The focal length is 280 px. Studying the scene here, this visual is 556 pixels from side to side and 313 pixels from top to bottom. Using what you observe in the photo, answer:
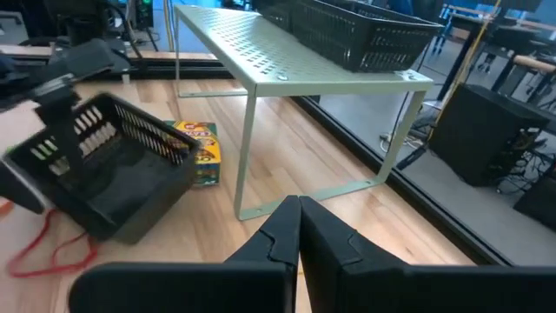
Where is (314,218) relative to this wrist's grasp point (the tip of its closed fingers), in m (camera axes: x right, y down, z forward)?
(0.001, -0.001, -0.026)

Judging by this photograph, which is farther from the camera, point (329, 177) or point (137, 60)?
point (137, 60)

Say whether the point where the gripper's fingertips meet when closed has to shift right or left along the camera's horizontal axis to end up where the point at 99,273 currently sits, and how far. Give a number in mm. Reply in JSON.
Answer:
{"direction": "left", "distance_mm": 32}

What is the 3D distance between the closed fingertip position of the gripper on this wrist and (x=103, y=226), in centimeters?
18.9

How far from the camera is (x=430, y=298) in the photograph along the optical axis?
34 millimetres

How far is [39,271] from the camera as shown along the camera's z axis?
223 mm

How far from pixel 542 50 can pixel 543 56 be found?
1.858 ft

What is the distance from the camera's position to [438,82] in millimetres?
3686

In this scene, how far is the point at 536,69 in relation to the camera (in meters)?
1.98

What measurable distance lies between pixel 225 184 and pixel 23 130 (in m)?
0.27

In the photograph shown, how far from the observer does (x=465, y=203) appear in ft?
6.00

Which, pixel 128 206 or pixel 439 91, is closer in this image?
pixel 128 206

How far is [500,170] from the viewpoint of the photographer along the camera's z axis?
200.5cm

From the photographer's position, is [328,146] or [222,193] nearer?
[222,193]

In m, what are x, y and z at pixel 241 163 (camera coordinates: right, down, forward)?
(-0.034, 0.003, 0.270)

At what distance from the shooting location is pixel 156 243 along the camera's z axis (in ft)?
0.86

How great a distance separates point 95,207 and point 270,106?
0.36 metres

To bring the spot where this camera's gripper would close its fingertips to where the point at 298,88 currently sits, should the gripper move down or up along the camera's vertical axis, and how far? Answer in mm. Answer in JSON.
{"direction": "up", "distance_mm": 80}

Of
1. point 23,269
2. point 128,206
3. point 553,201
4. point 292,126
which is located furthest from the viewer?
point 553,201

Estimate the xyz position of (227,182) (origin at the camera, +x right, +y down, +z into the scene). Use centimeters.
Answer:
(-6.1, 2.8, 35.2)

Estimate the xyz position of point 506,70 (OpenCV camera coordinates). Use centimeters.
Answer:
(182.8, -70.4, 222.1)

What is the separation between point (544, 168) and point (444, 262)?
2.41 metres

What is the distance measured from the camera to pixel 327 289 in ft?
0.22

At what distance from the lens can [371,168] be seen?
43.2cm

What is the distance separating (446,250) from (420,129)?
8.381 ft

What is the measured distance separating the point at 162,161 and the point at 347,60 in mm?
230

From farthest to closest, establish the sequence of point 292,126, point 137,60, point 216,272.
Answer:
1. point 137,60
2. point 292,126
3. point 216,272
